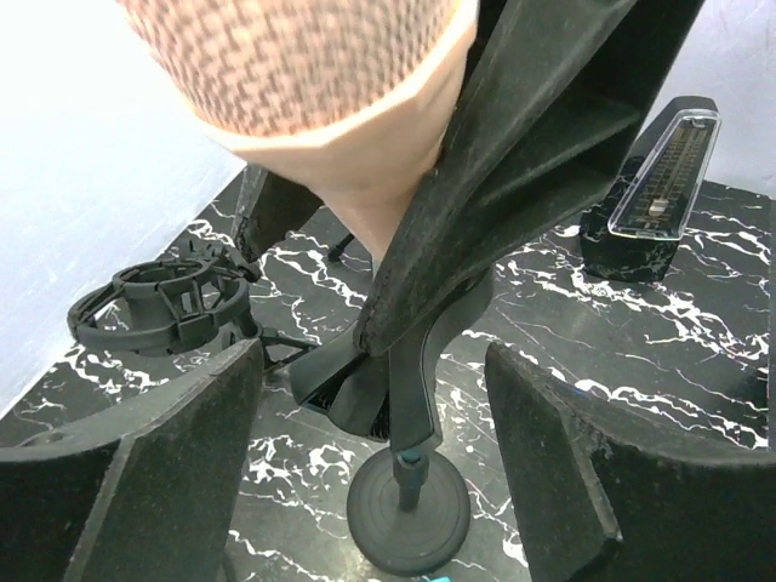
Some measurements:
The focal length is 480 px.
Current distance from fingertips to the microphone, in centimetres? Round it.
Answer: 9 cm.
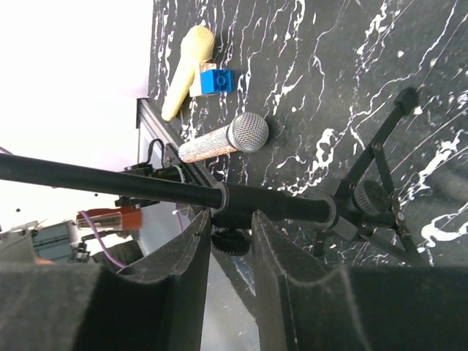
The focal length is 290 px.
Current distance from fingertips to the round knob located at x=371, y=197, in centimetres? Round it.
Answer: 8 cm.
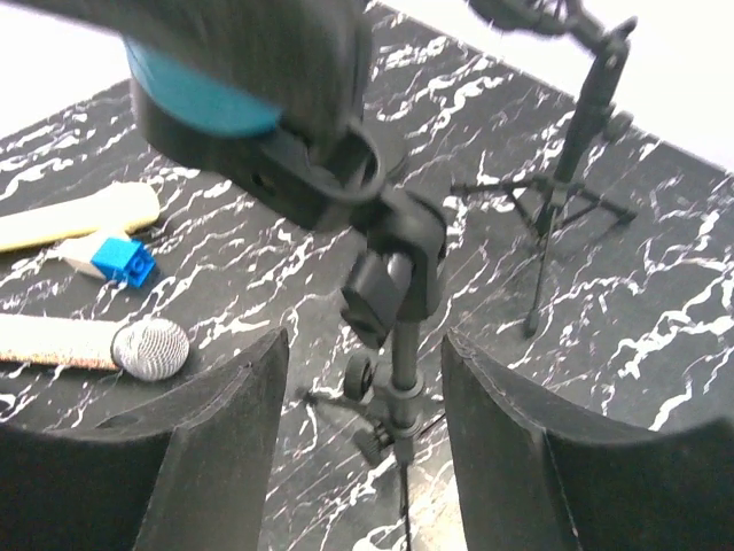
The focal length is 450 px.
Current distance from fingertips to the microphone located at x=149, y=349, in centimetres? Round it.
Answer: 27 cm.
